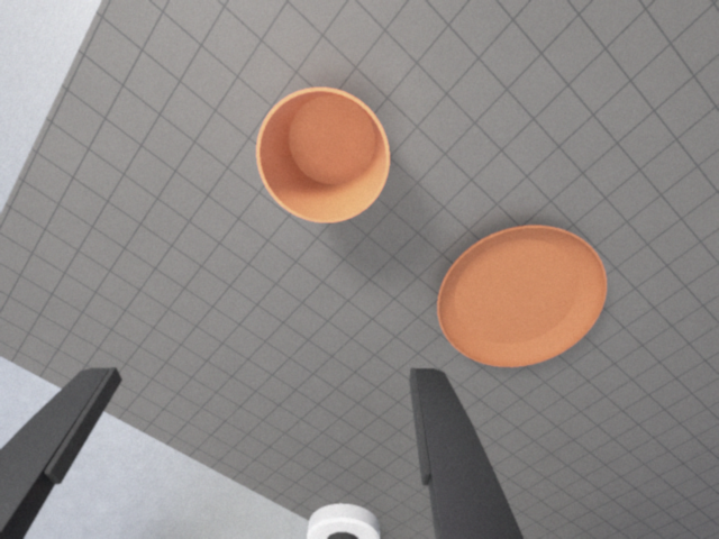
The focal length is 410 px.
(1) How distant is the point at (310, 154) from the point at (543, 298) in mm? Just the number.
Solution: 230
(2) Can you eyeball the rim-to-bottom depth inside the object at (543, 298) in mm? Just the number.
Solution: 13
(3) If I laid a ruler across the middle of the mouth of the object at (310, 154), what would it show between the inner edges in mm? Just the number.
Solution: 77
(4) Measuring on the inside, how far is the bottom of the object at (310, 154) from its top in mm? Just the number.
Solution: 61
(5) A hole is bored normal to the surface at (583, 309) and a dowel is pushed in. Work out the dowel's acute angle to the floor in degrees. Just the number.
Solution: 58
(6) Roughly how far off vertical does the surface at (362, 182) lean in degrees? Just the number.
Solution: 8
